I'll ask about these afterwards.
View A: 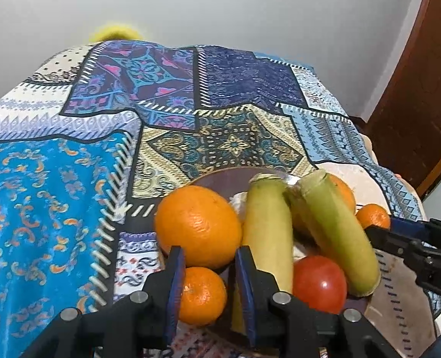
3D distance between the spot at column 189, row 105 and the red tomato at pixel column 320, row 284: 299 millimetres.
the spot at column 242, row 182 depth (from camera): 239 millimetres.
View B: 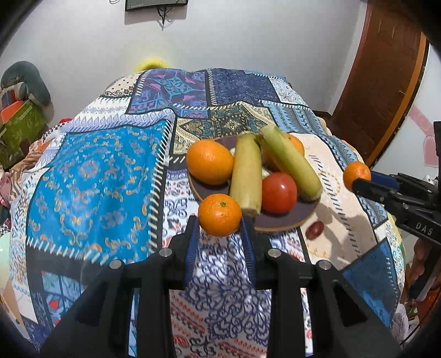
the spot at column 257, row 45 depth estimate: 1012 millimetres.
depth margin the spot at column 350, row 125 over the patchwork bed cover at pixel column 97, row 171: 1339 millimetres.
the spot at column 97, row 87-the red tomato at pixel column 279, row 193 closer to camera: The red tomato at pixel column 279, row 193.
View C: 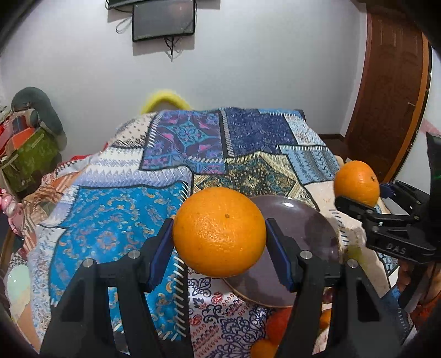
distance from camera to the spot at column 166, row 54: 851 millimetres.
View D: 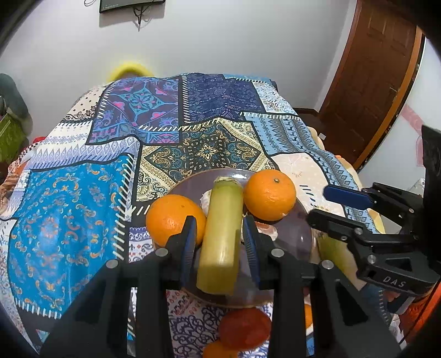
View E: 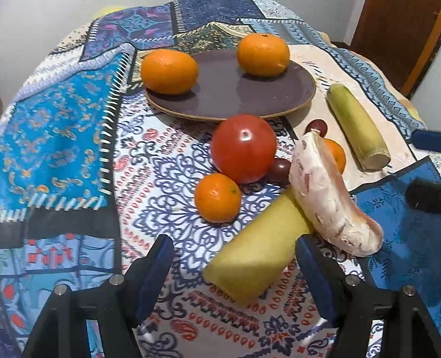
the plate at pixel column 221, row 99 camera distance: 215 millimetres.
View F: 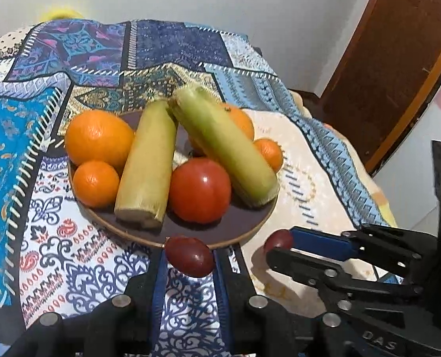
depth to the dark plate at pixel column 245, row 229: 177 millimetres.
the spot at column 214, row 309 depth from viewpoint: 154 millimetres.
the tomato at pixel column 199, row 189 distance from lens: 162 millimetres.
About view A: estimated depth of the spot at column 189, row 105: 343 millimetres.
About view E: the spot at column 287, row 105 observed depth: 185 millimetres.
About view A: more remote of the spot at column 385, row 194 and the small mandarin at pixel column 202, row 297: The spot at column 385, row 194.
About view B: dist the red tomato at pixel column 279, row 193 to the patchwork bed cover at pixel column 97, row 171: 239 millimetres.
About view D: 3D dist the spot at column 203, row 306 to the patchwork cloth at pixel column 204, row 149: 237 millimetres.
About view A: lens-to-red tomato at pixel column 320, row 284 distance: 126 millimetres.
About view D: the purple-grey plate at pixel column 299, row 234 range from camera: 190 millimetres.
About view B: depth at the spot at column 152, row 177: 208 millimetres.
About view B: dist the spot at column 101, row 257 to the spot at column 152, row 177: 121 millimetres.
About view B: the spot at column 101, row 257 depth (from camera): 130 millimetres.
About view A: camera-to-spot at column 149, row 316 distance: 68 millimetres.
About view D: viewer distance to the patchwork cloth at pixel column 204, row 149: 288 millimetres.
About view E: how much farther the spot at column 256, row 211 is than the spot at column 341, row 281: 87 millimetres.
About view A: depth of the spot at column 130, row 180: 215 millimetres.
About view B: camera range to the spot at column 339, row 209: 229 millimetres.
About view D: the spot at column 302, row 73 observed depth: 1364 millimetres.
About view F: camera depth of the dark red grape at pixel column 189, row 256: 109 millimetres.
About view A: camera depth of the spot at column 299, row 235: 170 millimetres.
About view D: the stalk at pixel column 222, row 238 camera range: 139 millimetres.
